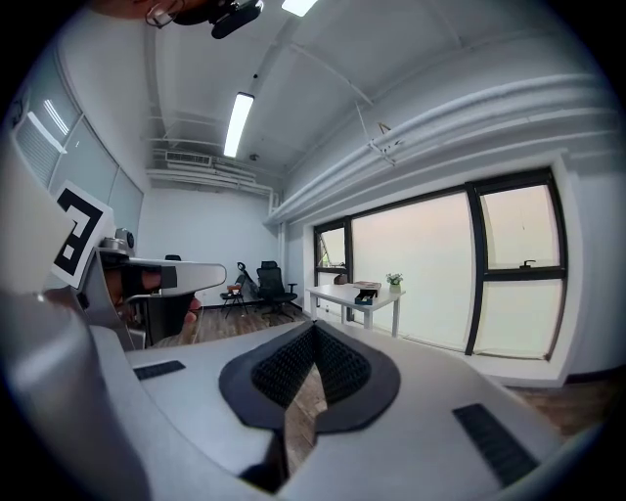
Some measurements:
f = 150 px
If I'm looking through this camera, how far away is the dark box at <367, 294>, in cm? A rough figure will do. Around 120 centimeters.
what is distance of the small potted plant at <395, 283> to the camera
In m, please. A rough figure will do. Around 1.22 meters.
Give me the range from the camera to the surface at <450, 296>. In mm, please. Around 1167 millimeters.
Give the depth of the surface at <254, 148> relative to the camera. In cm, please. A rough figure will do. Around 248 centimeters.
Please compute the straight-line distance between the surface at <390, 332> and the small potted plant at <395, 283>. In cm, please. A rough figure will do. Around 93 centimeters.
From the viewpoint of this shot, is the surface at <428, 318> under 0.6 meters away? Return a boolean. False
